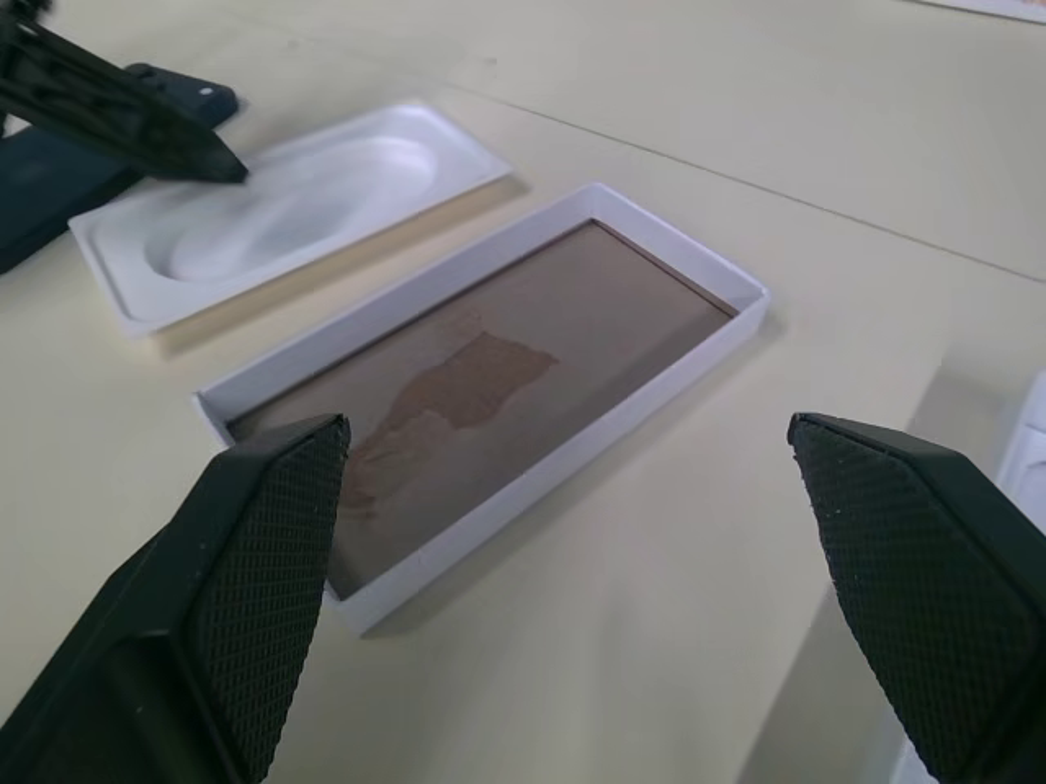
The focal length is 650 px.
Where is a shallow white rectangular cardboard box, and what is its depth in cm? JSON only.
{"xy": [172, 249], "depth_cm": 26.9}
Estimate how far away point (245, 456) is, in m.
0.079
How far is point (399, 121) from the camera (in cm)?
32.2
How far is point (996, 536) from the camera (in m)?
0.063
